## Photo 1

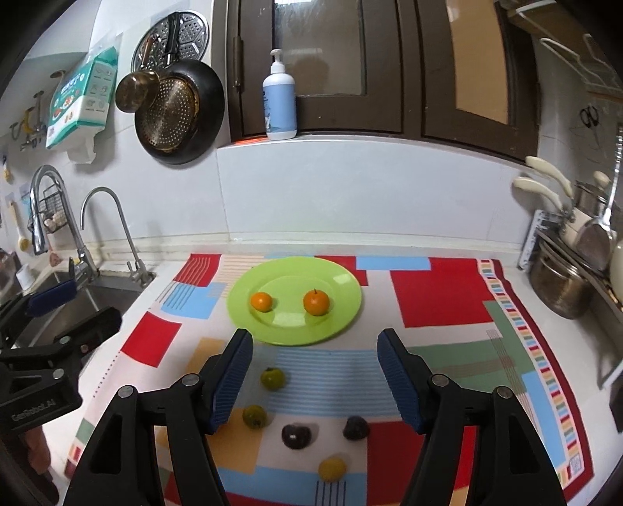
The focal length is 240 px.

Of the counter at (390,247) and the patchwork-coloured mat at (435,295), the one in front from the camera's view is the patchwork-coloured mat.
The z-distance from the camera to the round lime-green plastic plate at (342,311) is 35.5 cm.
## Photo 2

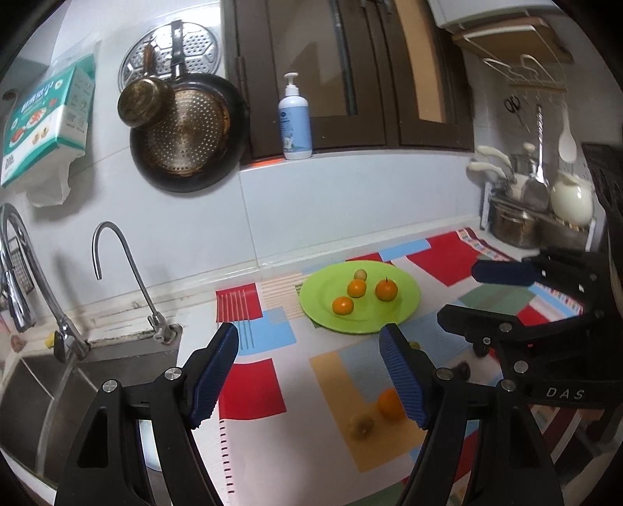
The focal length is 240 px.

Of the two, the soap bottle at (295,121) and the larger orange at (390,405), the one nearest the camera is the larger orange.
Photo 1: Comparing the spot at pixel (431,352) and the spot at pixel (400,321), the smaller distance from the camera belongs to the spot at pixel (431,352).
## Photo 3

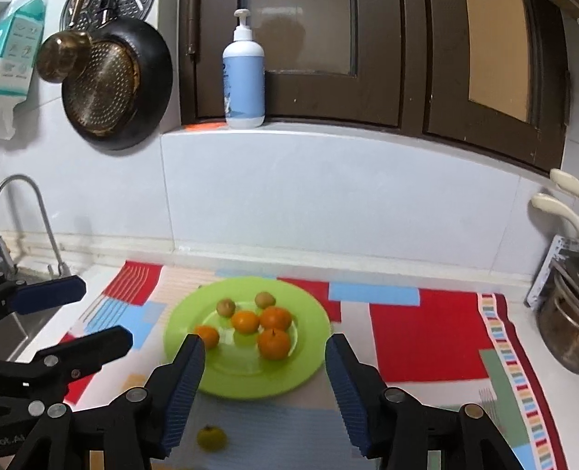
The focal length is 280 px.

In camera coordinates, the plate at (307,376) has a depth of 28.8 cm.
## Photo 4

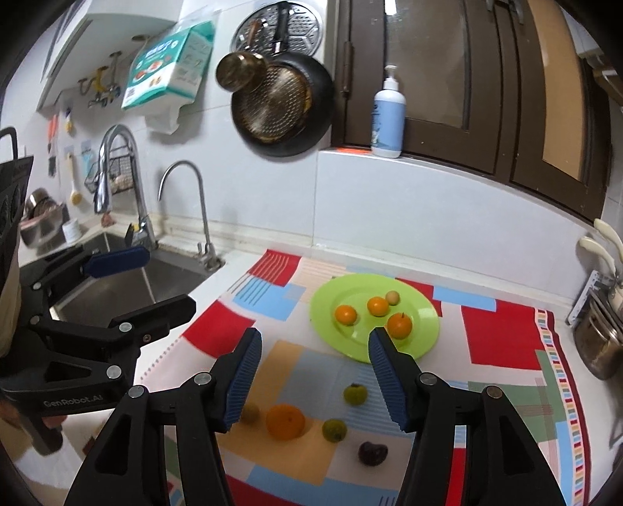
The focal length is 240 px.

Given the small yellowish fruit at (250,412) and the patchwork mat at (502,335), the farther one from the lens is the patchwork mat.
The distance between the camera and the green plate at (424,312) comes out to 38.4 cm.
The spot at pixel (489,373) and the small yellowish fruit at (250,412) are 35.2 cm apart.
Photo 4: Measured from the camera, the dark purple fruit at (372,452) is 18.2 cm away.
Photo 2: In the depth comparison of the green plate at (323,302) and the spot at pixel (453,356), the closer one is the spot at pixel (453,356).
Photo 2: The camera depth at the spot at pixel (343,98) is 47.7 cm.
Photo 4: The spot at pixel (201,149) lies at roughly 49.6 cm from the camera.
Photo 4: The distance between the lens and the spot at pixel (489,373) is 27.8 cm.
